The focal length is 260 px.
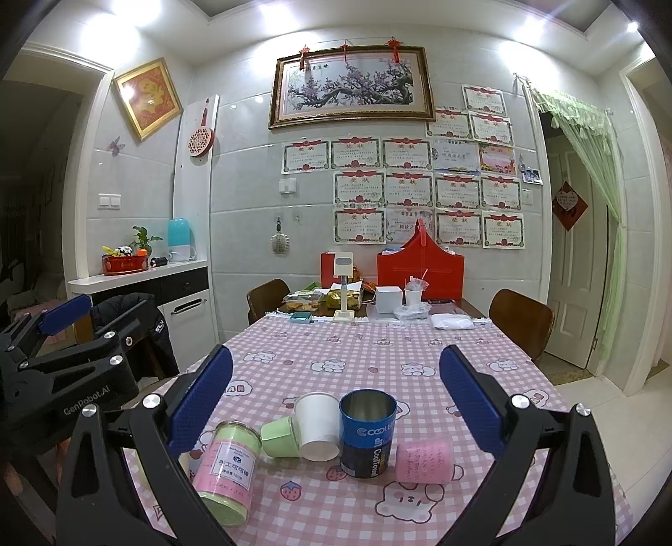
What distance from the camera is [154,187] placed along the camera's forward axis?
134.0cm

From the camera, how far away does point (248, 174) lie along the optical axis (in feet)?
4.73

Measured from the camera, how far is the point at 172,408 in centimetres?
6.6

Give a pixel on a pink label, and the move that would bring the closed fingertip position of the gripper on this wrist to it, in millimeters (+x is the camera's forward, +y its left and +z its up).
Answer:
(229, 466), offset (73, 114, -168)

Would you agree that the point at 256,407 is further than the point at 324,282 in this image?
No

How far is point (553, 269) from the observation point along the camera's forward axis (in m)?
1.64

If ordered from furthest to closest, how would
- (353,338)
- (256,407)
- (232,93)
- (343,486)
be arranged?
(232,93)
(353,338)
(256,407)
(343,486)

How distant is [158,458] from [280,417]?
1.299ft

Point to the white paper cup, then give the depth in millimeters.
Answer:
(317, 426), 294 millimeters

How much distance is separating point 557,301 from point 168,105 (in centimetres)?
346.7

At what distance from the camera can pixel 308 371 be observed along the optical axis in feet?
1.80

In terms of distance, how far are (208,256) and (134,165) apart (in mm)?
811

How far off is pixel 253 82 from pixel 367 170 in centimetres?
104.9

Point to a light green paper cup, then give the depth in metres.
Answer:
[279, 437], 0.278 metres

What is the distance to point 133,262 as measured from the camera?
3.367ft

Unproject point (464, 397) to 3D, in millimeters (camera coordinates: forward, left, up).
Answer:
(84, -50, -48)

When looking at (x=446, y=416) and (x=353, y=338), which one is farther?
(x=353, y=338)

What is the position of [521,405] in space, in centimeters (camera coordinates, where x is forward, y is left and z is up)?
(6.0, -6.0, -4.3)

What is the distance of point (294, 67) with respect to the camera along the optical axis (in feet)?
4.16

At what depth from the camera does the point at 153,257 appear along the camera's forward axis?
1322mm
